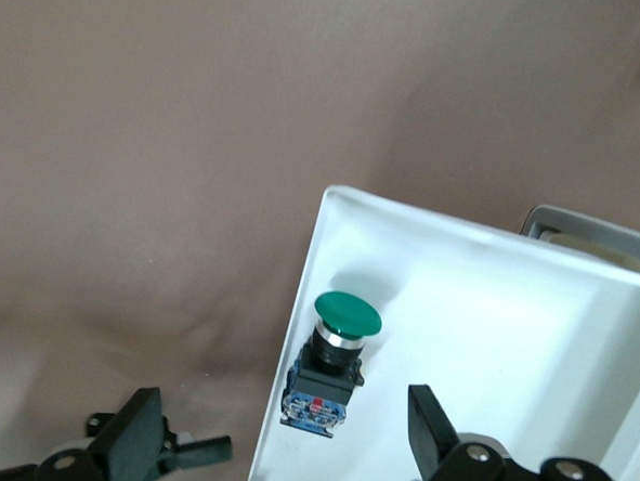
Q: What depth does the camera see the spot at (x=392, y=241) at?
Options: 260 mm | 119 mm
A: 260 mm
Q: How far back from the lens is the spot at (x=237, y=312)?
Options: 667 mm | 342 mm
A: 342 mm
Q: Depth estimate for the spot at (x=343, y=426), please.
Options: 118 mm | 193 mm | 316 mm | 72 mm
A: 316 mm
Q: What distance separates the spot at (x=343, y=426) from the spot at (x=392, y=241)?
Options: 318 mm | 74 mm | 36 mm | 153 mm
A: 153 mm
